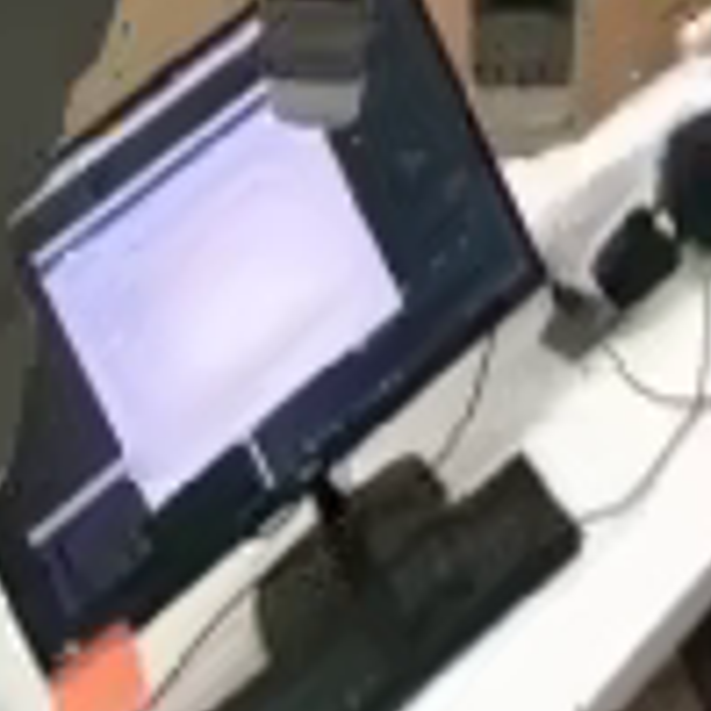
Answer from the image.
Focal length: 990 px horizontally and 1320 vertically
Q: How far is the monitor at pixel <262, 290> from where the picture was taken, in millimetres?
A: 953 millimeters
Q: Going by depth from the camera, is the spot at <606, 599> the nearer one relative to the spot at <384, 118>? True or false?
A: true
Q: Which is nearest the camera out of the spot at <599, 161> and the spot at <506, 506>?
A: the spot at <506, 506>
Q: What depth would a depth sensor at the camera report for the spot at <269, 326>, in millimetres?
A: 953 millimeters
